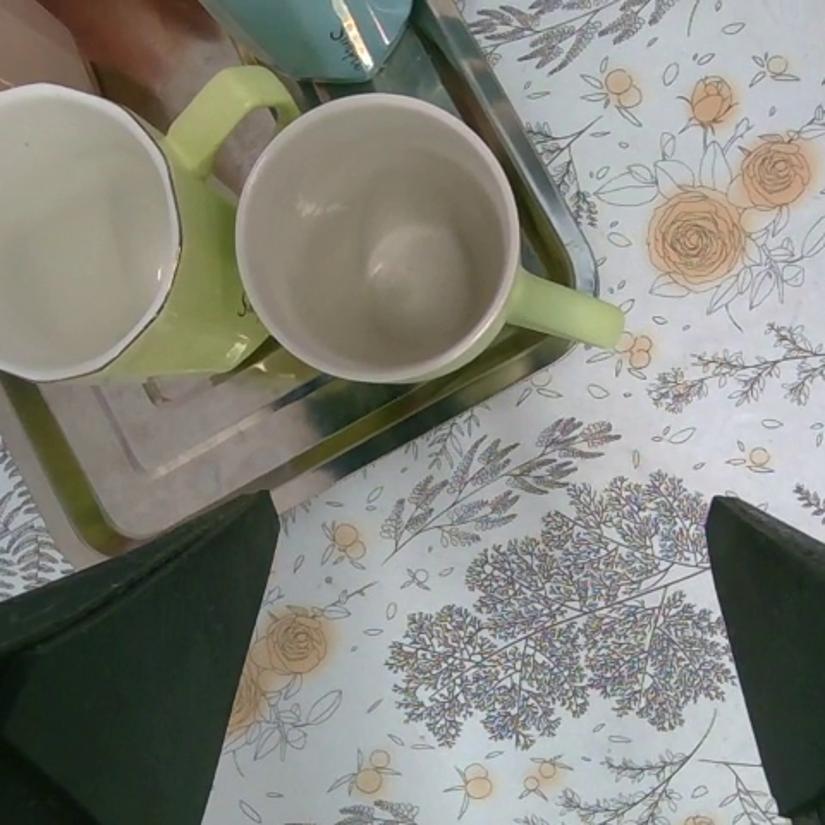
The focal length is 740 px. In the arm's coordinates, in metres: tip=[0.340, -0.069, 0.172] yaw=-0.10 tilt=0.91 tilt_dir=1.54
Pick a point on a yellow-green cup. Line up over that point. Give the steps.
Yellow-green cup: pixel (73, 244)
Going straight down, the gripper lands at: (526, 477)
Offset right in the image ≈ -0.161 m
Offset up in the image ≈ 0.084 m
Image right, in the arm's axes = (cos(yaw), sin(yaw)) = (cos(-0.10), sin(-0.10)) = (0.995, -0.100)
Image up, in the arm's axes = (-sin(yaw), cos(yaw)) = (0.100, 0.995)
Move = offset right × image right + offset up × image up = -0.161 × (0.995, -0.100) + 0.084 × (0.100, 0.995) = (-0.152, 0.100) m
New position = tip + move = (0.340, -0.069) + (-0.152, 0.100) = (0.188, 0.031) m
Length of the move = √((-0.152)² + 0.100²) = 0.182 m
Lined up before the move (within 0.02 m)? 0.182 ≥ 0.02, so no
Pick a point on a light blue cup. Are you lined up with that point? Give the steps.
Light blue cup: pixel (320, 38)
Going straight down, the gripper lands at: (526, 477)
Offset right in the image ≈ -0.071 m
Offset up in the image ≈ 0.156 m
Image right, in the arm's axes = (cos(yaw), sin(yaw)) = (cos(-0.10), sin(-0.10)) = (0.995, -0.100)
Image up, in the arm's axes = (-sin(yaw), cos(yaw)) = (0.100, 0.995)
Move = offset right × image right + offset up × image up = -0.071 × (0.995, -0.100) + 0.156 × (0.100, 0.995) = (-0.055, 0.162) m
New position = tip + move = (0.340, -0.069) + (-0.055, 0.162) = (0.285, 0.093) m
Length of the move = √((-0.055)² + 0.162²) = 0.171 m
Lined up (within 0.02 m)? 0.171 ≥ 0.02, so no
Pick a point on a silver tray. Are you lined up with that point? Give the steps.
Silver tray: pixel (133, 451)
Going straight down, the gripper lands at: (526, 477)
Offset right in the image ≈ -0.173 m
Offset up in the image ≈ 0.009 m
Image right, in the arm's axes = (cos(yaw), sin(yaw)) = (cos(-0.10), sin(-0.10)) = (0.995, -0.100)
Image up, in the arm's axes = (-sin(yaw), cos(yaw)) = (0.100, 0.995)
Move = offset right × image right + offset up × image up = -0.173 × (0.995, -0.100) + 0.009 × (0.100, 0.995) = (-0.171, 0.026) m
New position = tip + move = (0.340, -0.069) + (-0.171, 0.026) = (0.169, -0.043) m
Length of the move = √((-0.171)² + 0.026²) = 0.173 m
Lined up (within 0.02 m)? 0.173 ≥ 0.02, so no
